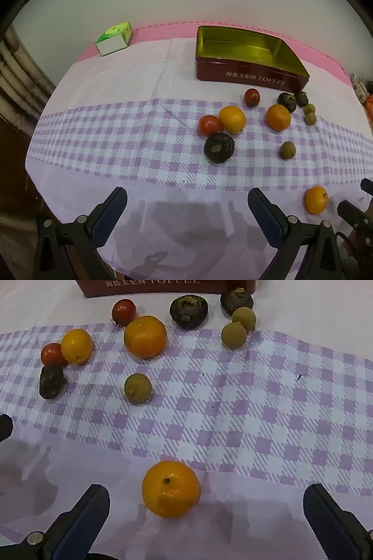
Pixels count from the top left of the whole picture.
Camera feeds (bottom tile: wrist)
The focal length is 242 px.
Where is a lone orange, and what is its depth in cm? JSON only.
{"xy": [171, 489], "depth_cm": 15.2}
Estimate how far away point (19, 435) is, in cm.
21.3
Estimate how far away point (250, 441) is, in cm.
18.9
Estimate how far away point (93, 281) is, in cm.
24.2
